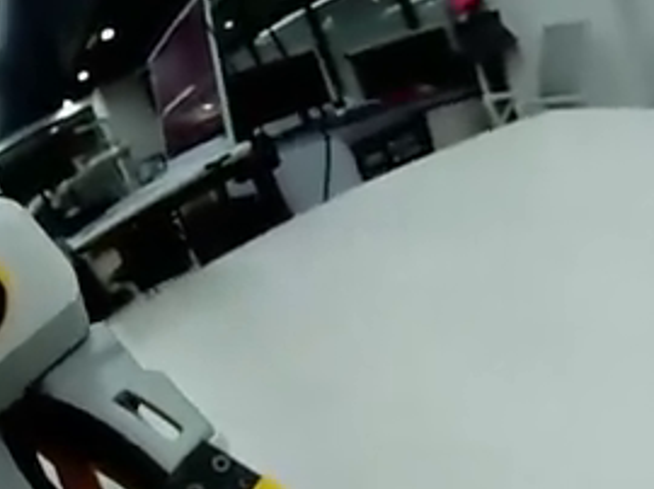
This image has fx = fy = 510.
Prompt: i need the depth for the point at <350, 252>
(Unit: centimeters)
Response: It's roughly 47.4 centimeters from the lens.

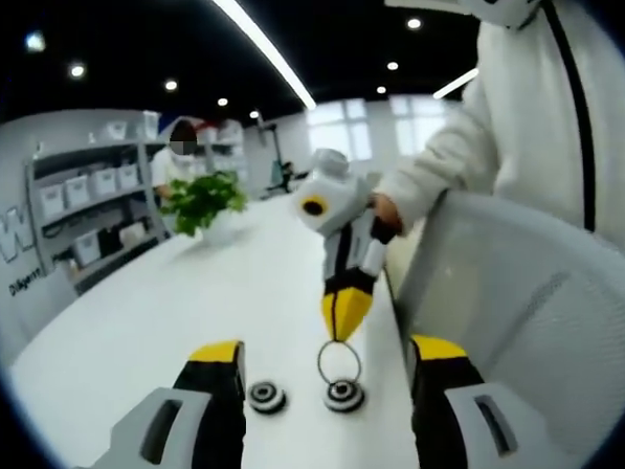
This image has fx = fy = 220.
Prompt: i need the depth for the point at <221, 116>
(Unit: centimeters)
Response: It's roughly 407.8 centimeters from the lens.

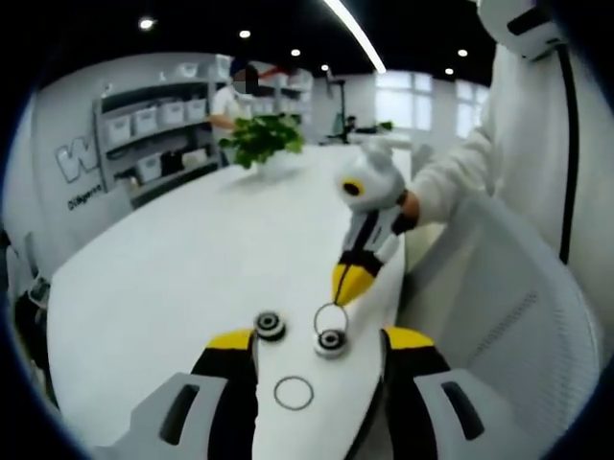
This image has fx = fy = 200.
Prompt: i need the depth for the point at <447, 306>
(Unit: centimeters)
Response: It's roughly 20.4 centimeters from the lens.

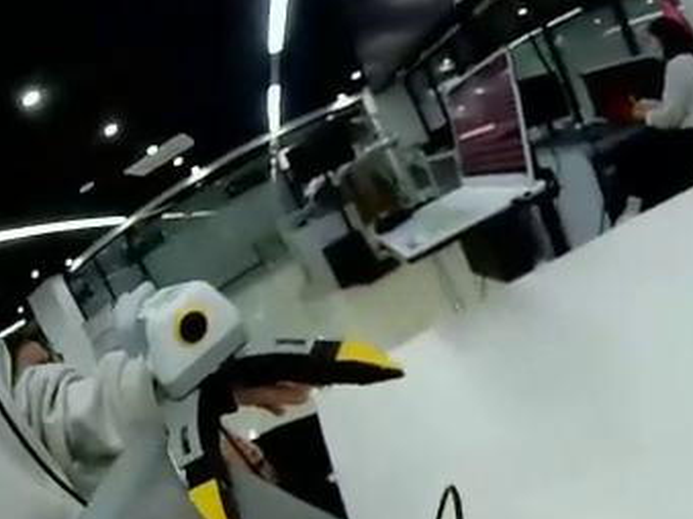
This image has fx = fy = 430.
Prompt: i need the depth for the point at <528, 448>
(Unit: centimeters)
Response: It's roughly 30.1 centimeters from the lens.

